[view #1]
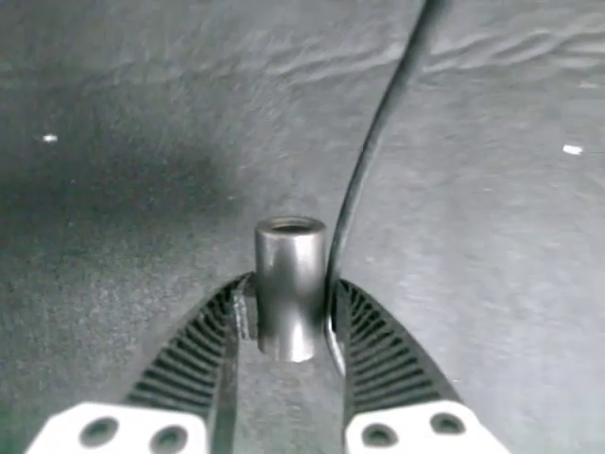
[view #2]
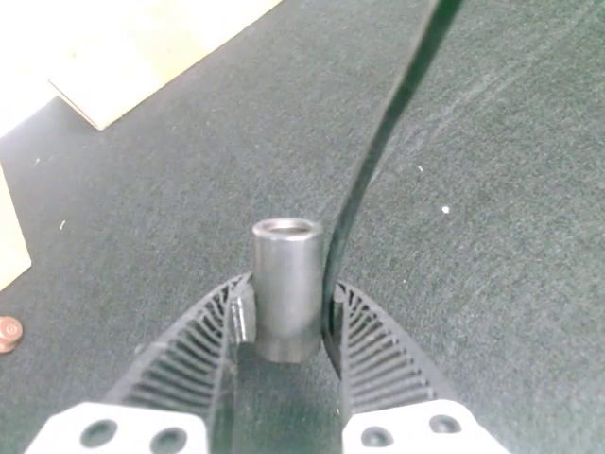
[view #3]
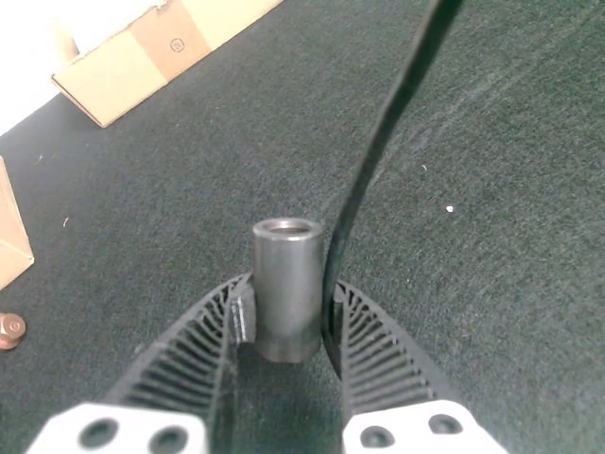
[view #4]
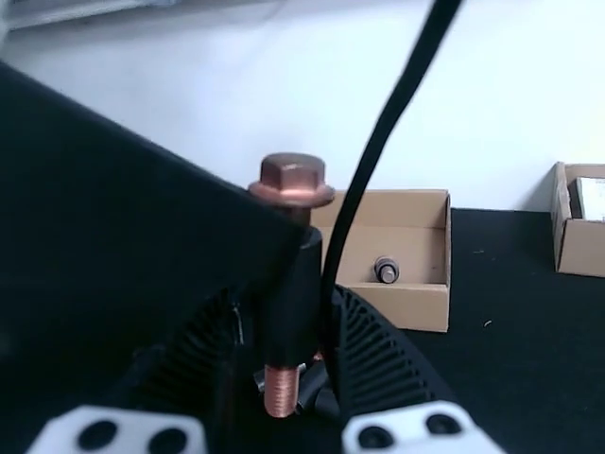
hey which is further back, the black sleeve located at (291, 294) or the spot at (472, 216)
The spot at (472, 216).
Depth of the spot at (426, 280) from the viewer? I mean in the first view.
188 millimeters.
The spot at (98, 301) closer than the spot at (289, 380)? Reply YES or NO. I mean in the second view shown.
NO.
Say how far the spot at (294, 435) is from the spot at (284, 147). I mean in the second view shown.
143 millimeters.
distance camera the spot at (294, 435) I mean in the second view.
167 millimeters.
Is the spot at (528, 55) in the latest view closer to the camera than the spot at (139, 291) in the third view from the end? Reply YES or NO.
NO.
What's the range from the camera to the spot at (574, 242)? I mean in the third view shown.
151 millimeters.
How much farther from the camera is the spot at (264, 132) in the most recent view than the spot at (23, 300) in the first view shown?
305 millimeters.
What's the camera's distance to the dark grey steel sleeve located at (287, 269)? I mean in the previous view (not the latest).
113 millimeters.
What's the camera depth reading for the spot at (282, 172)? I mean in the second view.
230 millimeters.
